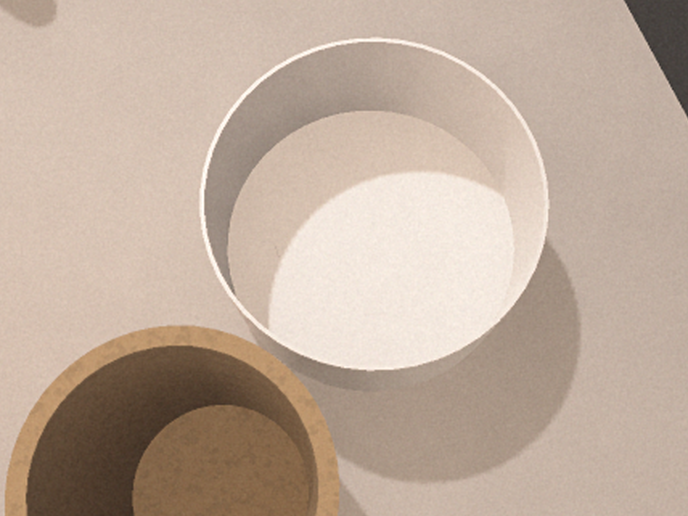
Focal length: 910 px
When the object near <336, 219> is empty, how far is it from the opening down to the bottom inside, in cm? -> roughly 4.3 centimeters
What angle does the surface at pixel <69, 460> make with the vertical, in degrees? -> roughly 4°
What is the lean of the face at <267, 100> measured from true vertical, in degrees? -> roughly 0°
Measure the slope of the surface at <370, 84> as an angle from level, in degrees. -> roughly 89°
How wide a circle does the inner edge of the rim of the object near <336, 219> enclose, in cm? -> roughly 8.8 centimeters
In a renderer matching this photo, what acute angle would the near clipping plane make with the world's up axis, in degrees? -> roughly 75°
